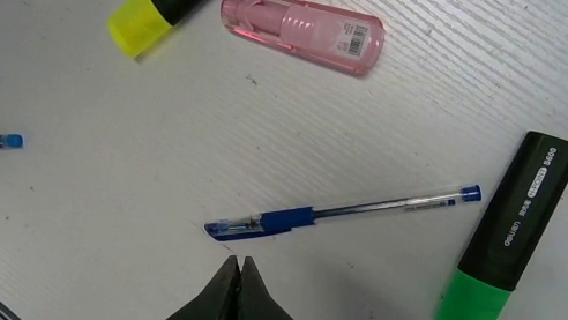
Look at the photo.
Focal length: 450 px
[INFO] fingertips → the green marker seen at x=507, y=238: 0.136 metres.
